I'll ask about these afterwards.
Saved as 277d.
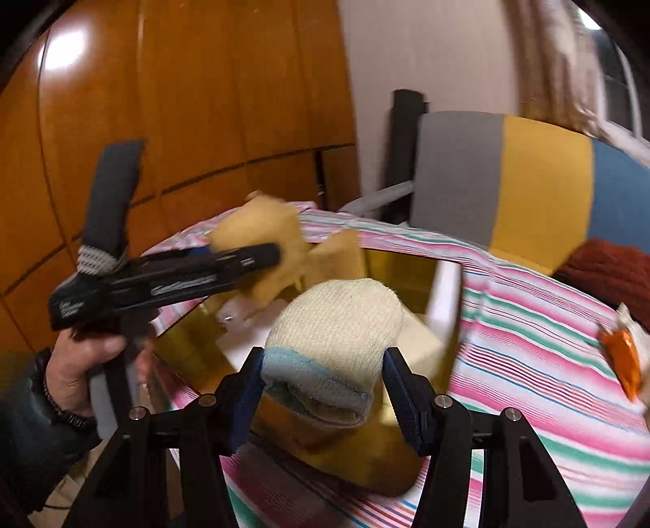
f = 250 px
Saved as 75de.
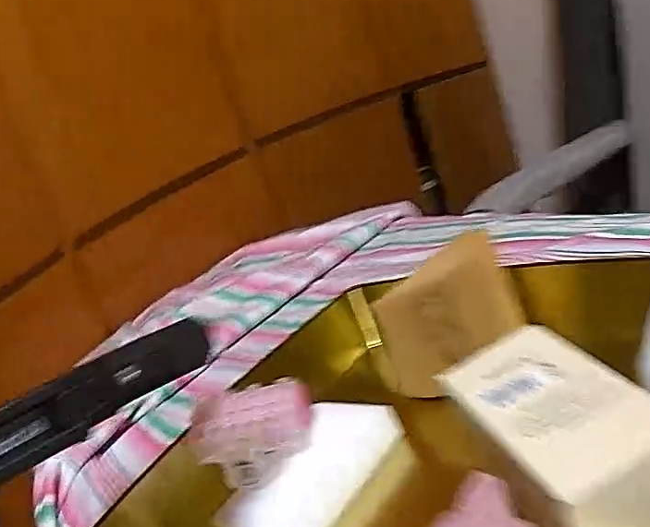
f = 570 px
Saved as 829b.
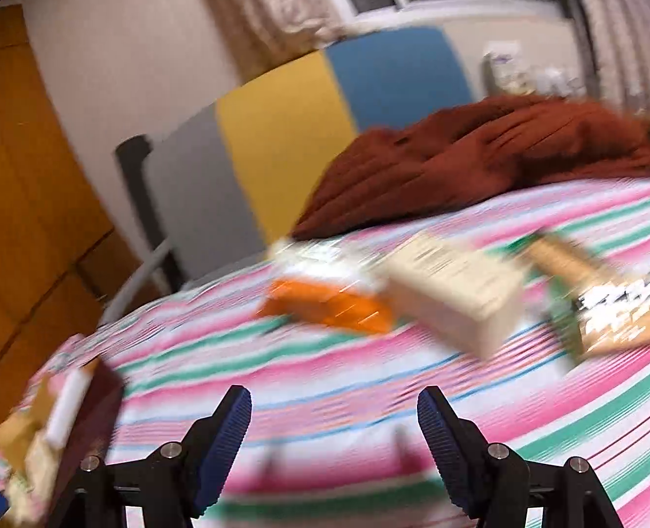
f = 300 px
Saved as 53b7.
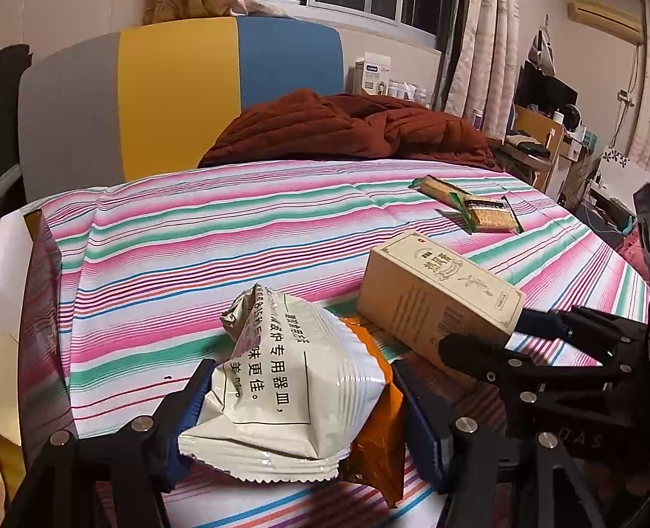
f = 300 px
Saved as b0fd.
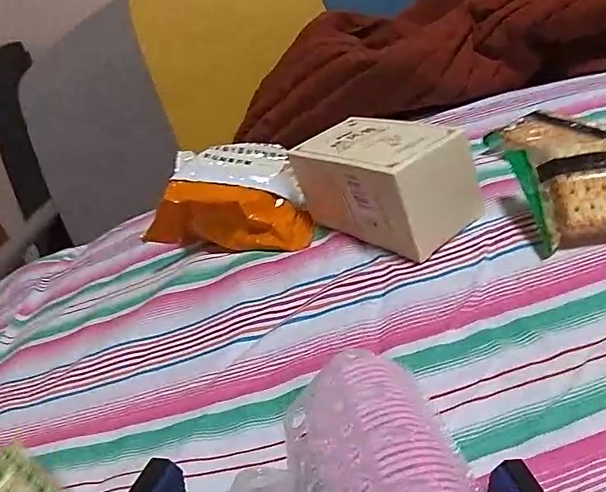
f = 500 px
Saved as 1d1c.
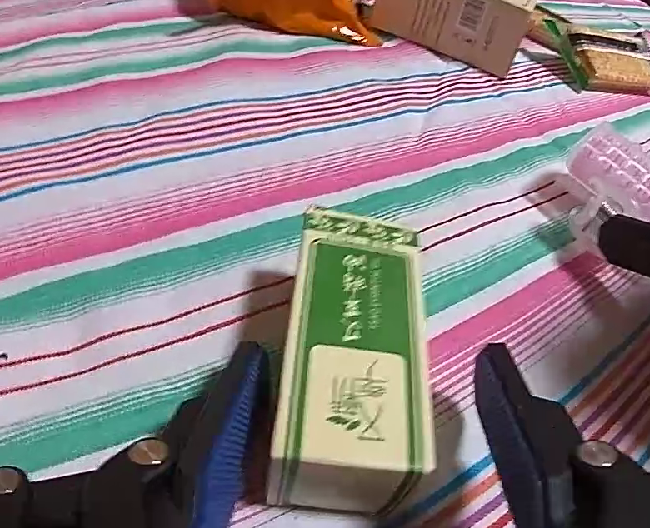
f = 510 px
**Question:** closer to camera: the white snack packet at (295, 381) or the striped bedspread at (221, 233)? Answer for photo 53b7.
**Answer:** I'd say the white snack packet.

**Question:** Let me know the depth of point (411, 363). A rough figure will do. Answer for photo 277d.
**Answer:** I'd say 16 centimetres.

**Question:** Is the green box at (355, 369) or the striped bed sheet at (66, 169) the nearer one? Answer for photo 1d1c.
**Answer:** The green box, I think.

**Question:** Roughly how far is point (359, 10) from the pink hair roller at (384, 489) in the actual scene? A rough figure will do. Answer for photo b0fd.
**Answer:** About 92 centimetres apart.

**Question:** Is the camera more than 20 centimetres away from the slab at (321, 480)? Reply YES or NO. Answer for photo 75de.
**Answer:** YES

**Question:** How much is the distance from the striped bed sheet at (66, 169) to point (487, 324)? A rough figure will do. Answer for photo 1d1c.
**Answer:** Best guess: 16 centimetres.

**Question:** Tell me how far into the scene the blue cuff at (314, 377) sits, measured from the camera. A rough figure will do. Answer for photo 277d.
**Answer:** Around 10 centimetres.

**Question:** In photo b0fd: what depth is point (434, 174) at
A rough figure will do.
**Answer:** I'd estimate 22 centimetres.

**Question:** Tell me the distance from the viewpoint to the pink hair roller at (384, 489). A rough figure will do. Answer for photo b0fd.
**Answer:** It's 10 centimetres away.

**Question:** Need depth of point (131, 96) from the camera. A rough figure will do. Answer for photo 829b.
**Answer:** I'd say 98 centimetres.

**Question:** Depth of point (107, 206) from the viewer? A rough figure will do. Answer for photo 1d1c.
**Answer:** It's 17 centimetres away.

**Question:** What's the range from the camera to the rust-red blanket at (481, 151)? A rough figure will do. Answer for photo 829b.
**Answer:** Its depth is about 31 centimetres.

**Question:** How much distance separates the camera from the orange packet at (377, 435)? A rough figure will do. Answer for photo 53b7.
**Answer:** Its depth is about 9 centimetres.

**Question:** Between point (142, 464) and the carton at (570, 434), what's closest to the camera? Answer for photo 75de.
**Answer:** the carton at (570, 434)

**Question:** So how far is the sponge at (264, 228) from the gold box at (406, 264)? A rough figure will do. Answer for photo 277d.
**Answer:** Estimated: 21 centimetres.

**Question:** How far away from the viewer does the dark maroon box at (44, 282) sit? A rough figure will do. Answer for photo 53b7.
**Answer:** Roughly 14 centimetres from the viewpoint.

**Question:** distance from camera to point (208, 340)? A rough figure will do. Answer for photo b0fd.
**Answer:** Roughly 25 centimetres from the viewpoint.

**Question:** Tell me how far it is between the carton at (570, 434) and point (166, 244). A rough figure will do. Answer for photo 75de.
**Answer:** roughly 88 centimetres

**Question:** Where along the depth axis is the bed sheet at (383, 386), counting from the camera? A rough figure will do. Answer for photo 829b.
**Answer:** 19 centimetres from the camera.

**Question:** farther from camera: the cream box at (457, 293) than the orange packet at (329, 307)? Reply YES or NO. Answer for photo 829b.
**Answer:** NO

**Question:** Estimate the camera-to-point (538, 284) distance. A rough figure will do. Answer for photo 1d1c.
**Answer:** 17 centimetres from the camera.

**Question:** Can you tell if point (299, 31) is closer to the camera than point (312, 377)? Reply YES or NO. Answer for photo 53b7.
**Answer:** NO

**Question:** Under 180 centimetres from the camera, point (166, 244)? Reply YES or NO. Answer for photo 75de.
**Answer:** YES

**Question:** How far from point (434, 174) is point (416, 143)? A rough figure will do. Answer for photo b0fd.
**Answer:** That's roughly 2 centimetres.

